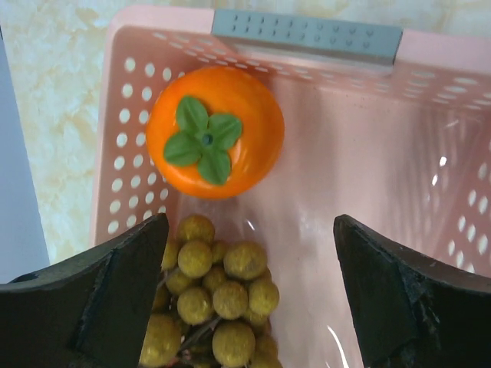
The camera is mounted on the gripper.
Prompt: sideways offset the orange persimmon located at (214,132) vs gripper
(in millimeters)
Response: left by 21 mm

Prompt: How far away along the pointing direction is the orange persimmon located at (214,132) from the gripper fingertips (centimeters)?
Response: 4.7 cm

